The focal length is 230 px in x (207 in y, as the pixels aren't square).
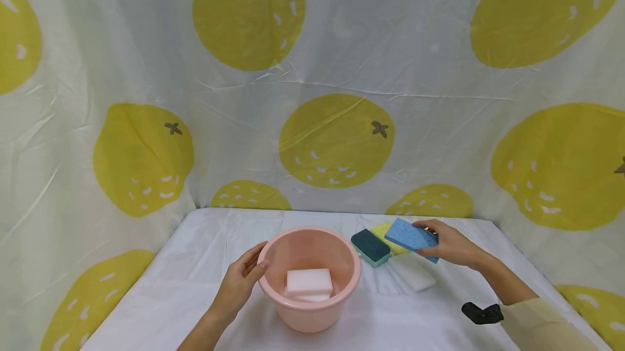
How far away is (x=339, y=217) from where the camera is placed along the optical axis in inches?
30.13

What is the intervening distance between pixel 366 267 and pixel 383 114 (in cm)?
44.3

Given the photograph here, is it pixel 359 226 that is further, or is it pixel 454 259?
pixel 359 226

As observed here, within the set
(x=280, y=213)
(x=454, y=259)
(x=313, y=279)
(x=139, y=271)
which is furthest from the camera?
(x=280, y=213)

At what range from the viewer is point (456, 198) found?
0.728 metres

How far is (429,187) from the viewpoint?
714mm

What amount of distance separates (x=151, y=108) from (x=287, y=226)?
528 millimetres

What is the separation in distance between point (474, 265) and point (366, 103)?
45.8 centimetres

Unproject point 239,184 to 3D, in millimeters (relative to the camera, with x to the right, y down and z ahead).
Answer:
(-224, 36, 755)

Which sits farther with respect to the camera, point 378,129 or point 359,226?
point 359,226

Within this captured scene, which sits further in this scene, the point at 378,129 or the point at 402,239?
the point at 378,129

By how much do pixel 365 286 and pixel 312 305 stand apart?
230 millimetres

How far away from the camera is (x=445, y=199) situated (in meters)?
0.728

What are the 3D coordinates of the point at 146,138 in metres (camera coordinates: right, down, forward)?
(-0.414, -0.104, 0.589)

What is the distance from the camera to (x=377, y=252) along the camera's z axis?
23.36 inches

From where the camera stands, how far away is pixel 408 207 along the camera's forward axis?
0.745 metres

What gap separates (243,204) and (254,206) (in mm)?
41

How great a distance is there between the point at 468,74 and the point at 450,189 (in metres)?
0.362

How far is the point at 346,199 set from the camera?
763 mm

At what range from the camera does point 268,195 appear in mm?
764

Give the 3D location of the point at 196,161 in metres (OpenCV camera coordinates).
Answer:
(-0.350, -0.049, 0.723)

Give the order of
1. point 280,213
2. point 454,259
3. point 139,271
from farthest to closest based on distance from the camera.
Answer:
point 280,213
point 139,271
point 454,259

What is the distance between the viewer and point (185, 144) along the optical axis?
70.5 cm
